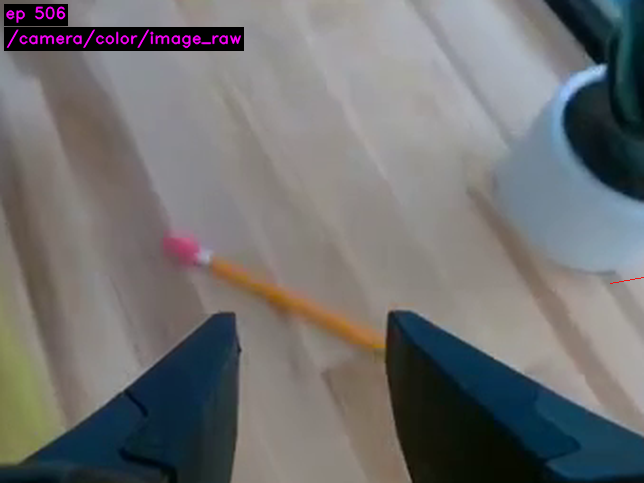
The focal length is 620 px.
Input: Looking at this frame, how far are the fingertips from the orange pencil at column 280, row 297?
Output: 9.5 inches.
